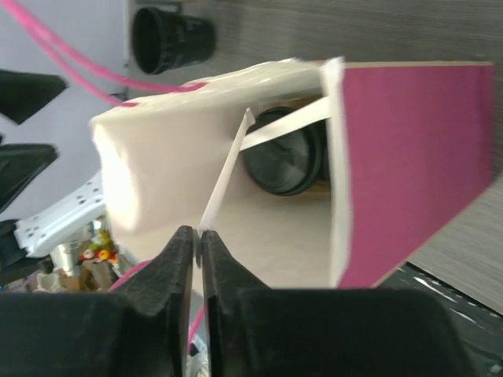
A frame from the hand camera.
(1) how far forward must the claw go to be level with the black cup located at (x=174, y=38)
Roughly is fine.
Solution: About 37 cm
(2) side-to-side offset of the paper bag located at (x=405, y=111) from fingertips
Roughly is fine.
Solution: 11 cm right
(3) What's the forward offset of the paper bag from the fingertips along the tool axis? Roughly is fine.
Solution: About 6 cm
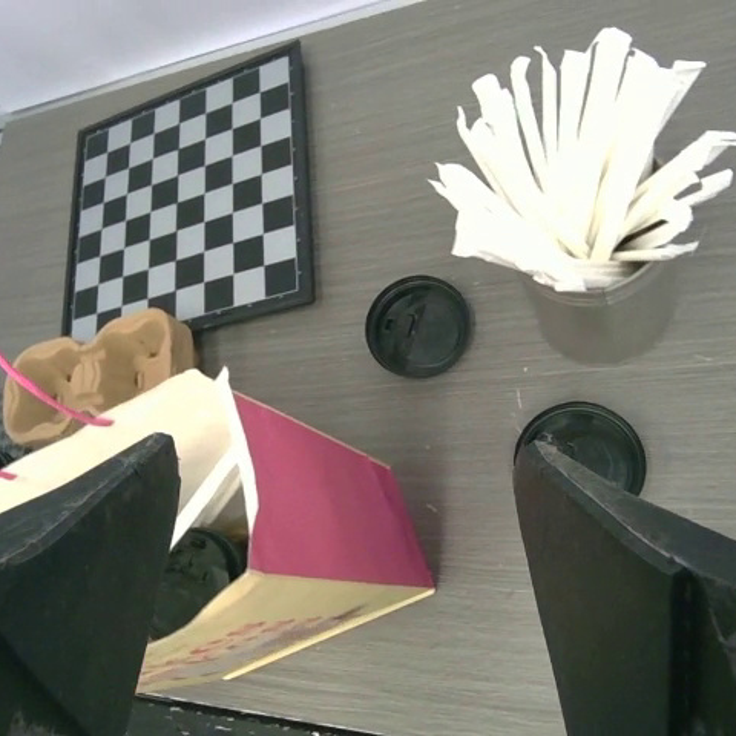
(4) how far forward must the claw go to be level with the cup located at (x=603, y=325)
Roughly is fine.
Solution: About 22 cm
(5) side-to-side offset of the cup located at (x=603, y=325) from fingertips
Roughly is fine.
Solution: 16 cm right
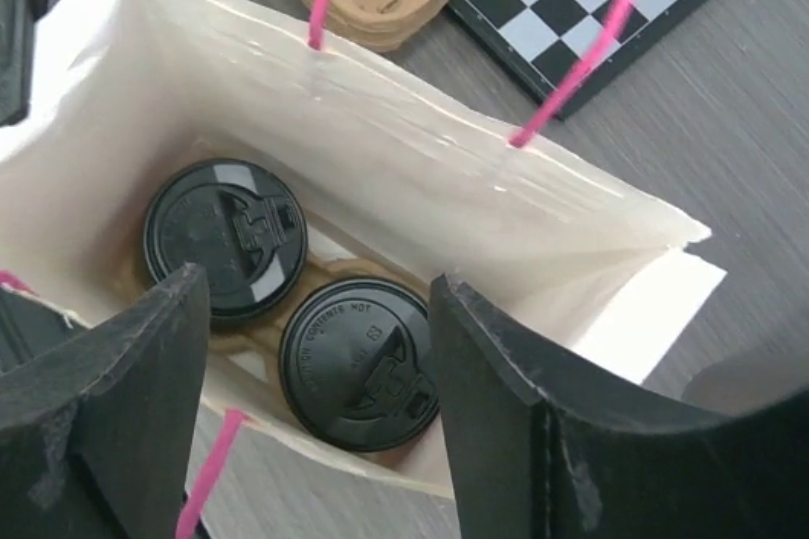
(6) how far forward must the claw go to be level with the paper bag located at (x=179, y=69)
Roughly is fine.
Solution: About 14 cm
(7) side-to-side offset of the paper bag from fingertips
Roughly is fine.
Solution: 6 cm left
